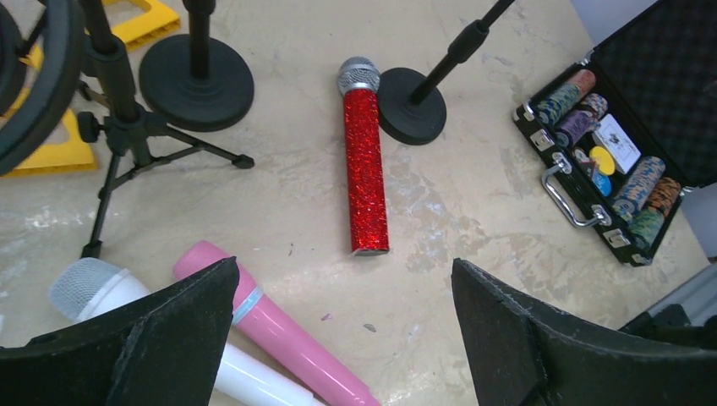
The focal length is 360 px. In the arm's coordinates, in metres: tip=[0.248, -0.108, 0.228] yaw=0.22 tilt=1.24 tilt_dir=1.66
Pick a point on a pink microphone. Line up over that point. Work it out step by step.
Pink microphone: pixel (262, 320)
Spot straight below the gripper: (272, 308)
Error right in the picture ≈ -0.007 m
Error up in the picture ≈ -0.010 m
Picture right, in the arm's axes = (cos(yaw), sin(yaw)) = (cos(0.22), sin(0.22)) = (0.976, 0.218)
Picture up, in the arm's axes = (-sin(yaw), cos(yaw)) = (-0.218, 0.976)
Move = error right × picture right + error up × picture up = -0.007 × (0.976, 0.218) + (-0.010) × (-0.218, 0.976) = (-0.005, -0.011) m
New position = tip + move = (0.248, -0.108) + (-0.005, -0.011) = (0.243, -0.119) m
Length of the move = √((-0.005)² + (-0.011)²) = 0.012 m
Lined up before the move (within 0.02 m)? 0.012 < 0.02, so yes
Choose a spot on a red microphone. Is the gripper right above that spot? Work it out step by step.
Red microphone: pixel (359, 75)
Spot straight below the gripper: (272, 308)
Error right in the picture ≈ 0.070 m
Error up in the picture ≈ 0.257 m
Picture right, in the arm's axes = (cos(yaw), sin(yaw)) = (cos(0.22), sin(0.22)) = (0.976, 0.218)
Picture up, in the arm's axes = (-sin(yaw), cos(yaw)) = (-0.218, 0.976)
Move = error right × picture right + error up × picture up = 0.070 × (0.976, 0.218) + 0.257 × (-0.218, 0.976) = (0.012, 0.266) m
New position = tip + move = (0.248, -0.108) + (0.012, 0.266) = (0.260, 0.158) m
Length of the move = √(0.012² + 0.266²) = 0.266 m
Lined up (within 0.02 m)? 0.266 ≥ 0.02, so no
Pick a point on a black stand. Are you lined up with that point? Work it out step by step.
Black stand: pixel (195, 74)
Spot straight below the gripper: (272, 308)
Error right in the picture ≈ -0.097 m
Error up in the picture ≈ 0.218 m
Picture right, in the arm's axes = (cos(yaw), sin(yaw)) = (cos(0.22), sin(0.22)) = (0.976, 0.218)
Picture up, in the arm's axes = (-sin(yaw), cos(yaw)) = (-0.218, 0.976)
Move = error right × picture right + error up × picture up = -0.097 × (0.976, 0.218) + 0.218 × (-0.218, 0.976) = (-0.142, 0.192) m
New position = tip + move = (0.248, -0.108) + (-0.142, 0.192) = (0.106, 0.084) m
Length of the move = √((-0.142)² + 0.192²) = 0.239 m
Lined up (within 0.02 m)? 0.239 ≥ 0.02, so no
